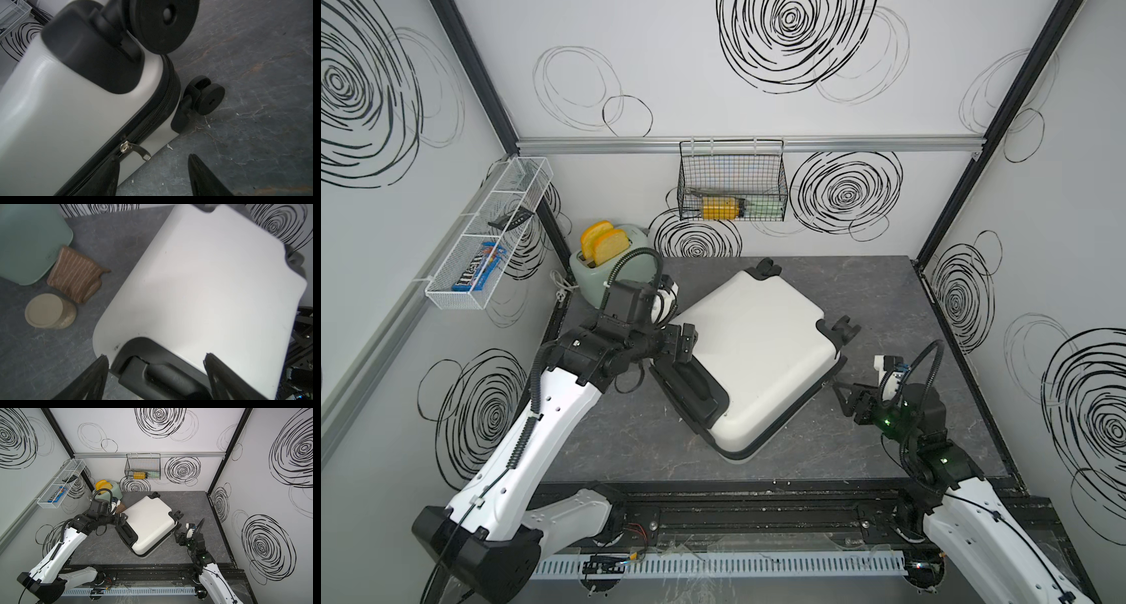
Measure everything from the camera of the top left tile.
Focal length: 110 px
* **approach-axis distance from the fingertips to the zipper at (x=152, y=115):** 0.04 m
